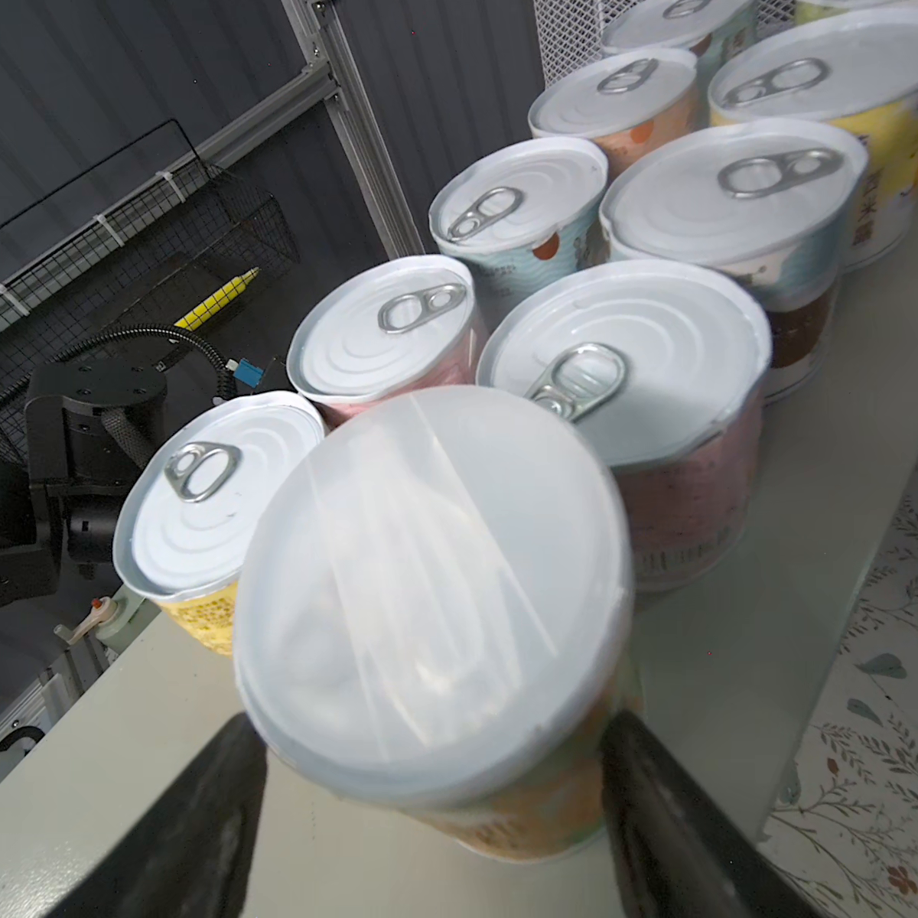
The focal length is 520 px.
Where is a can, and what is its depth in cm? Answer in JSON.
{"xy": [198, 499], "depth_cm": 16.3}
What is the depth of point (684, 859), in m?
0.063
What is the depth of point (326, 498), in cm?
9.3
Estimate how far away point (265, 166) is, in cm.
71.0
